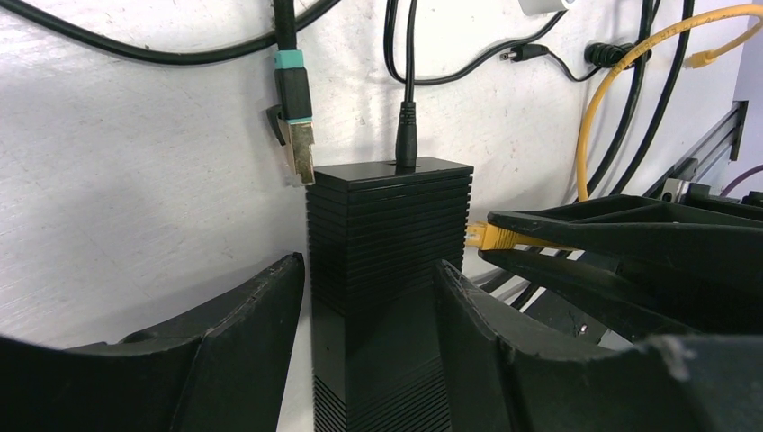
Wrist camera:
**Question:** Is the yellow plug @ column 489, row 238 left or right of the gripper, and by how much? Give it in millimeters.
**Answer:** 59 mm right to line up with the yellow plug @ column 489, row 238.

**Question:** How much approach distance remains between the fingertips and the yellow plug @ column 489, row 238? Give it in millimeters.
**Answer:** 34 mm along the approach axis.

